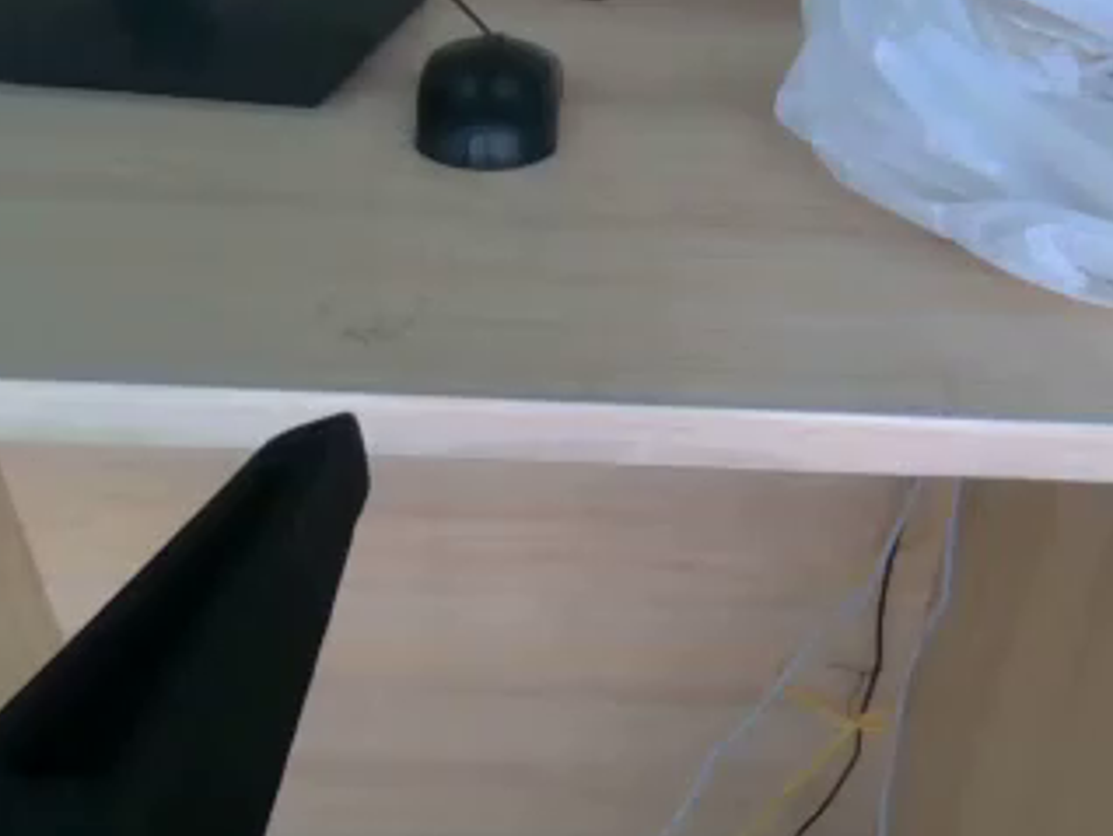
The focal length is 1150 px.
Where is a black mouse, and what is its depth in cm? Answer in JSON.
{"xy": [491, 89], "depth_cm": 41.9}
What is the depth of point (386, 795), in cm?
116.1
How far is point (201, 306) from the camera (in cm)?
32.6
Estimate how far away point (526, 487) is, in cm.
93.9
